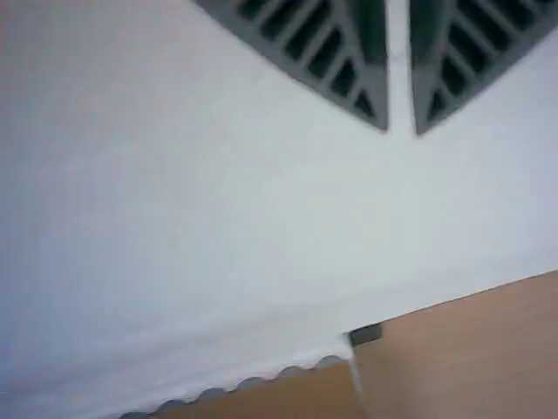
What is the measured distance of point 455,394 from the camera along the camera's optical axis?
0.202 metres

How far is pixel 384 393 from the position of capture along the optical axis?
8.09 inches

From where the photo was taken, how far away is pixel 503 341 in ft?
0.695

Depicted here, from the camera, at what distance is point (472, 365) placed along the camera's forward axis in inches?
8.18

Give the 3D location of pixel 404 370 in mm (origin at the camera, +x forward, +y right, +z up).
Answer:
(210, 71, -88)

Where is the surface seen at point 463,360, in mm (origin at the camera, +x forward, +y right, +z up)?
(210, 102, -82)

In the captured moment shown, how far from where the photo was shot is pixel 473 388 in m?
0.202

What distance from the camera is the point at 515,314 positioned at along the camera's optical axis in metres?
0.218

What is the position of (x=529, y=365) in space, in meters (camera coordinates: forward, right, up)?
(0.204, 0.134, -0.083)

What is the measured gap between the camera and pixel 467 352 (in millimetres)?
211

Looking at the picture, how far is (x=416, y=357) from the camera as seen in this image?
0.697 ft

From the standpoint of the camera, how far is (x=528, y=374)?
20.2 centimetres

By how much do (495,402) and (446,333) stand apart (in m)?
0.038
